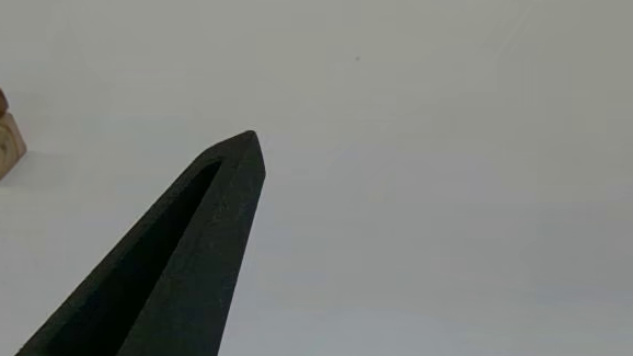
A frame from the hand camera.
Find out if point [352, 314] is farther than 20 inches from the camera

no

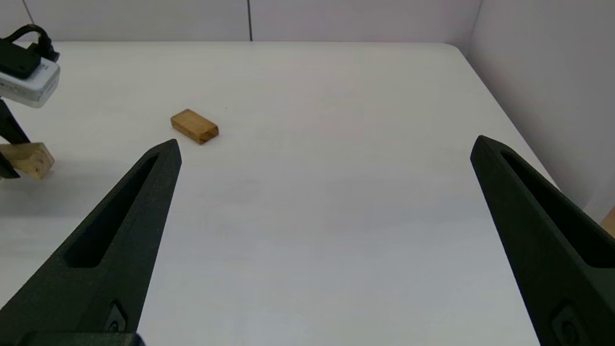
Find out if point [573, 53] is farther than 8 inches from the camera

yes

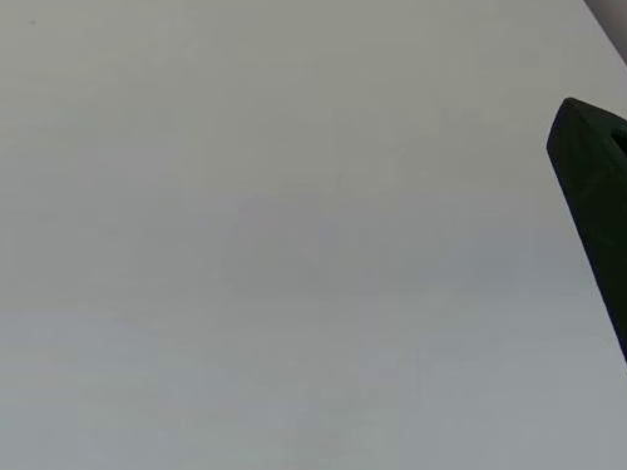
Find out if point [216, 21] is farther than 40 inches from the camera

no

